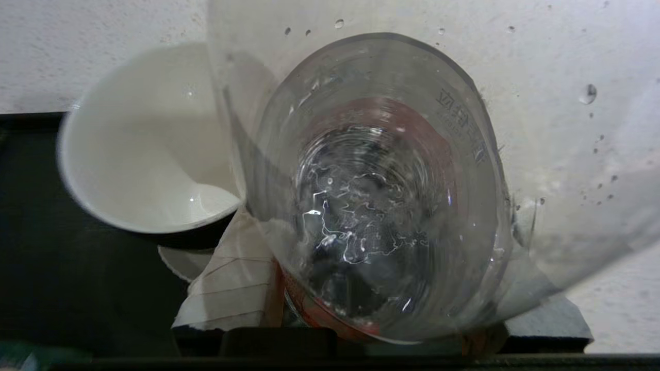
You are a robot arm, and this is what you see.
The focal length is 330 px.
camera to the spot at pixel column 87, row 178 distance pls Approximately 12.8 centimeters.
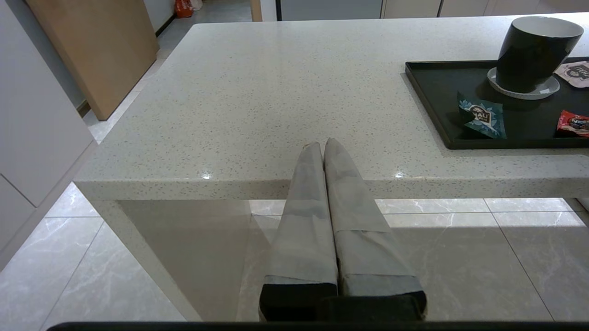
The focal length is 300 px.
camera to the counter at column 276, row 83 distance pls Approximately 54.2 centimeters.
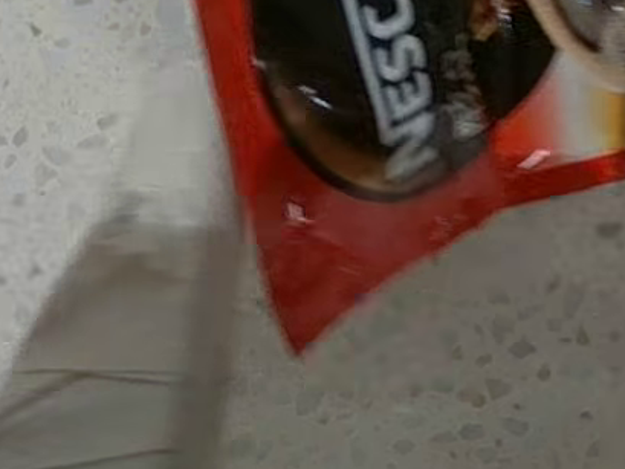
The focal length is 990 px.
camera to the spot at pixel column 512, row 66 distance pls Approximately 11.6 centimeters.
